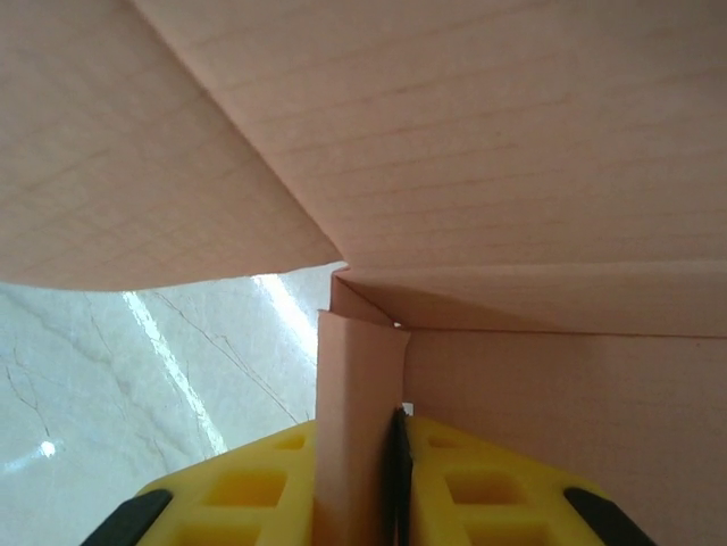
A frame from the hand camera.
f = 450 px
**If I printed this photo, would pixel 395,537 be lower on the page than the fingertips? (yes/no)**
yes

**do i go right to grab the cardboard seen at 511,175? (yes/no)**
yes

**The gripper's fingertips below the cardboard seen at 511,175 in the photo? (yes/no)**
yes

